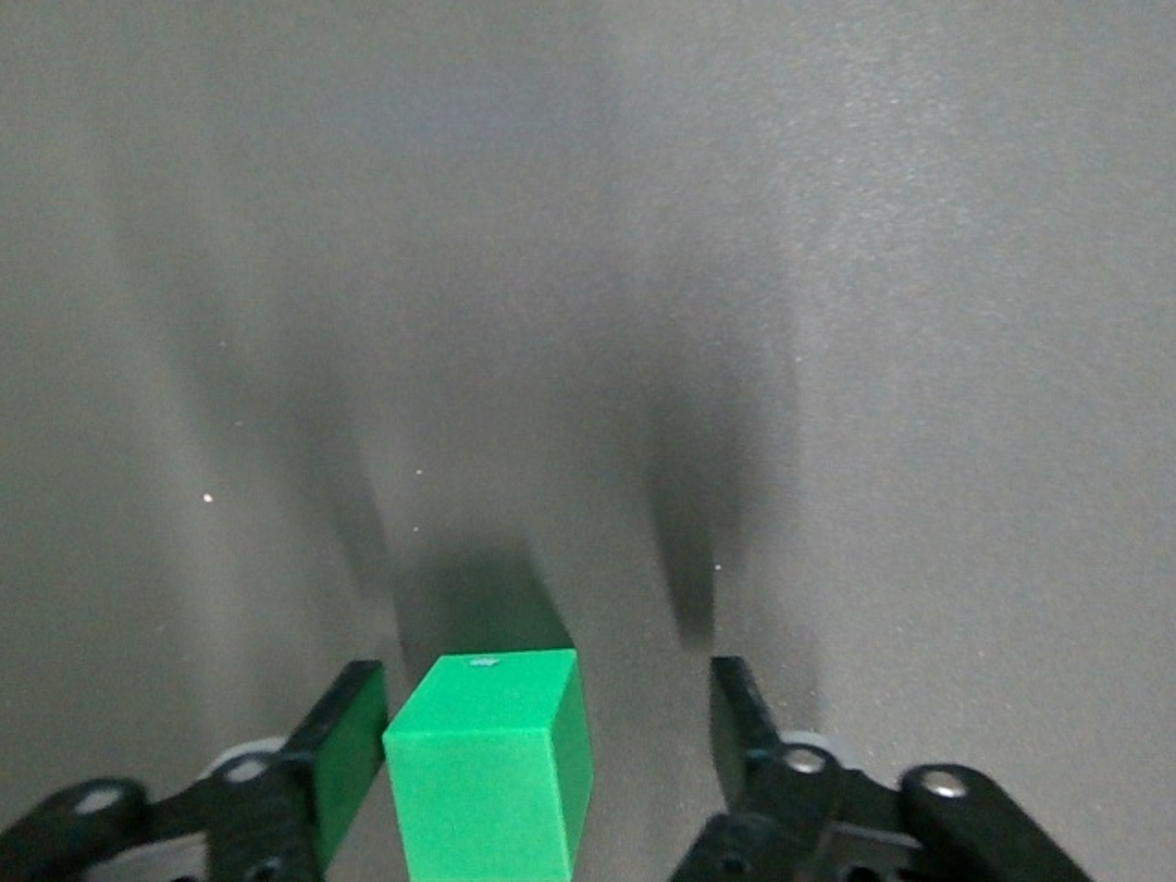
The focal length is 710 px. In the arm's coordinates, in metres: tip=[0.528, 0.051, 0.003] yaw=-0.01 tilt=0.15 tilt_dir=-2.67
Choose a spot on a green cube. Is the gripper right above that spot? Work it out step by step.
Green cube: pixel (487, 748)
Where the gripper would land: (549, 718)
Offset right in the image ≈ -0.004 m
Offset up in the image ≈ 0.014 m, ignoring height (the point only appears below the landing spot because of the viewpoint)
Image right, in the arm's axes = (cos(yaw), sin(yaw)) = (cos(-0.01), sin(-0.01)) = (1.000, -0.010)
Image up, in the arm's axes = (-sin(yaw), cos(yaw)) = (0.010, 1.000)
Move = offset right × image right + offset up × image up = -0.004 × (1.000, -0.010) + 0.014 × (0.010, 1.000) = (-0.004, 0.014) m
New position = tip + move = (0.528, 0.051) + (-0.004, 0.014) = (0.524, 0.065) m
Length of the move = √((-0.004)² + 0.014²) = 0.015 m
Lined up (within 0.02 m)? 0.015 < 0.02, so yes
